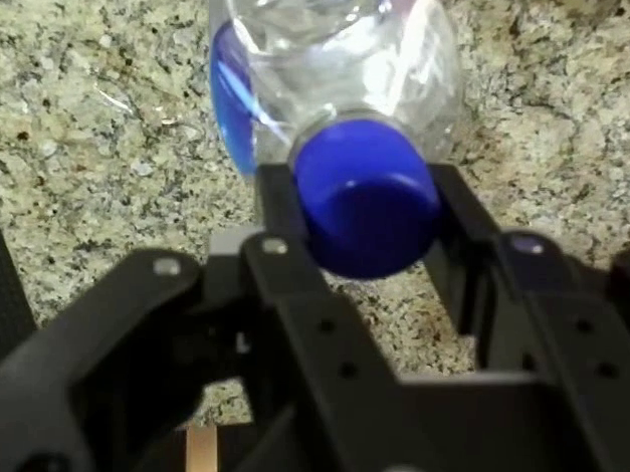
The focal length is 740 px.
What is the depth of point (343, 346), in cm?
9.5
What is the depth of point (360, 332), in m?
0.097
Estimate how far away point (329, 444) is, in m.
0.075
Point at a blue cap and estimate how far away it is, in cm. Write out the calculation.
Location: (366, 187)
Edges: (351, 120), (386, 275)
Size in the image = sqrt((386 - 351)^2 + (275 - 120)^2) = 159 px
Physical size: about 3.5 cm
Depth = focal length * physical size / size in the image = 740 * 3.5 / 159 = 16.3 cm
